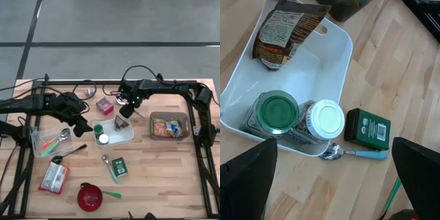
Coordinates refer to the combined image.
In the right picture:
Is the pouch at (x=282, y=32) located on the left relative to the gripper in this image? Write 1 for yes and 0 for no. 1
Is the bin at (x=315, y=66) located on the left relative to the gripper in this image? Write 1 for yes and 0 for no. 1
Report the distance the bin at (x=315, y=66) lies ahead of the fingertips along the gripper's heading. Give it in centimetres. Roughly 26.7 centimetres.
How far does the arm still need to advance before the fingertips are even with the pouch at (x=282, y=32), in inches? Roughly 7.0 inches.
